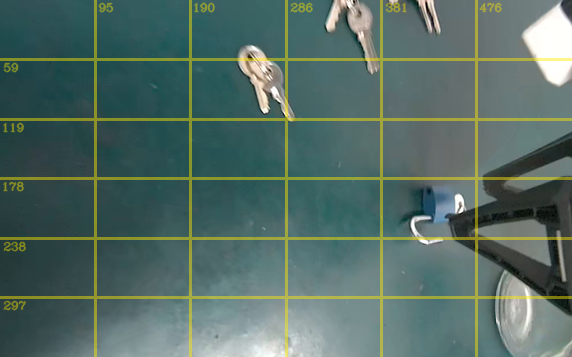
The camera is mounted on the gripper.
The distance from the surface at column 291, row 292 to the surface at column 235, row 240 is 1.6 inches.
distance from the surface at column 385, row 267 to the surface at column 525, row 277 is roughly 3.3 inches
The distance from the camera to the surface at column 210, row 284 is 7.3 inches.
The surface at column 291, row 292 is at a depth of 8.0 inches.
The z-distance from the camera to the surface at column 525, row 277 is 7.6 inches.
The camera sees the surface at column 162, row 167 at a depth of 7.1 inches.
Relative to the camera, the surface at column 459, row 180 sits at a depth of 11.5 inches.
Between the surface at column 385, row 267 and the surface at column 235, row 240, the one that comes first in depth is the surface at column 235, row 240.
